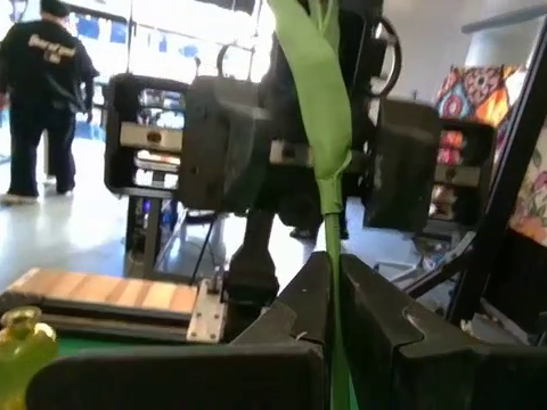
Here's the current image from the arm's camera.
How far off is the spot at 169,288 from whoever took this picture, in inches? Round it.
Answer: About 29 inches
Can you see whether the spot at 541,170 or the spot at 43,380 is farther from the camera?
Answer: The spot at 541,170
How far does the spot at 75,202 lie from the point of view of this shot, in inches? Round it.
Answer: About 128 inches
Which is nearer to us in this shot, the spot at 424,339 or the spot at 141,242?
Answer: The spot at 424,339
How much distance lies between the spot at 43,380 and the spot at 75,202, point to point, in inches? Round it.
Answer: About 142 inches
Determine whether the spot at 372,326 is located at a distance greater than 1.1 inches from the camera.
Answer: Yes
